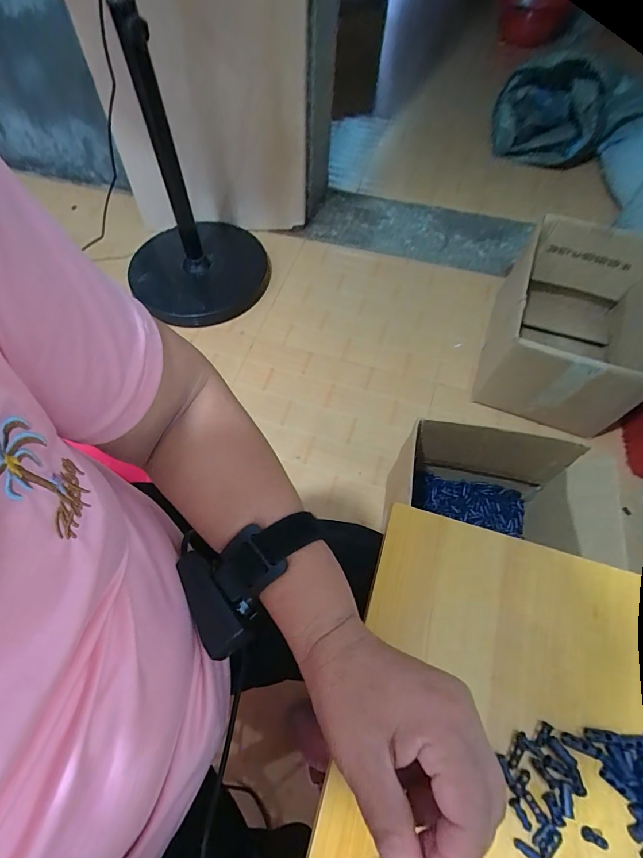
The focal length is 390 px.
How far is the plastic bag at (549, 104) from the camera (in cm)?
121.7
